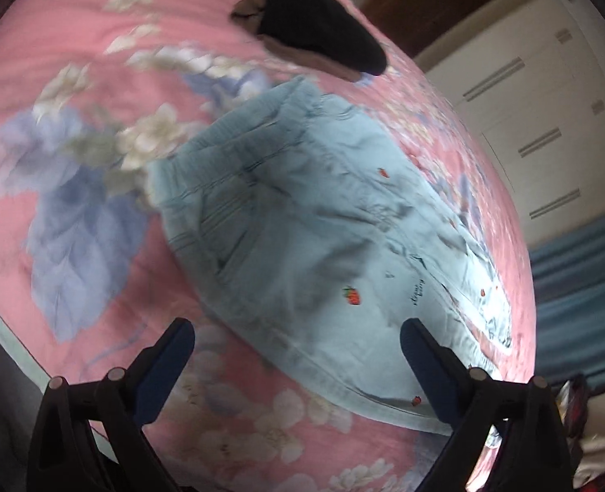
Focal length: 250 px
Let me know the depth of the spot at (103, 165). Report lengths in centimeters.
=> 12.6
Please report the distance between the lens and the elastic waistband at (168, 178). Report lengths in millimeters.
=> 141
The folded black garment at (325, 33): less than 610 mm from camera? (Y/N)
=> Y
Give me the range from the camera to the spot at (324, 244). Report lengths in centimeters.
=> 20.3
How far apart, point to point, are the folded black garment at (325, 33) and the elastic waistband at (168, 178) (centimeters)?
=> 35.2
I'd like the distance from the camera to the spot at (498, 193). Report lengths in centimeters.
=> 87.4
